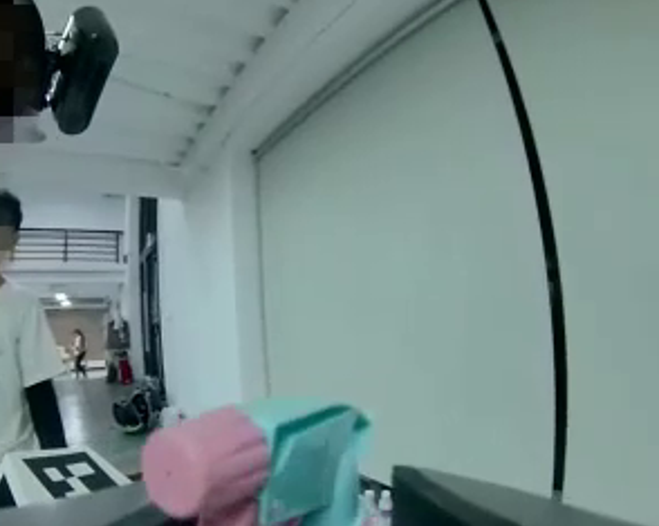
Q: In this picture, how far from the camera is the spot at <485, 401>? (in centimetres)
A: roughly 105.3 cm
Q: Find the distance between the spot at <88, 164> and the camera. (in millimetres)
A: roughly 2611 mm
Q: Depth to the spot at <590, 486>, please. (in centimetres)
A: roughly 72.8 cm
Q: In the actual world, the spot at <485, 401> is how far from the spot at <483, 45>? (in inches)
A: roughly 50.3 in
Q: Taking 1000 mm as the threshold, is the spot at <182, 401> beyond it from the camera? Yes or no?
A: yes
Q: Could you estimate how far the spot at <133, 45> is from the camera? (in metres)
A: roughly 1.619 m
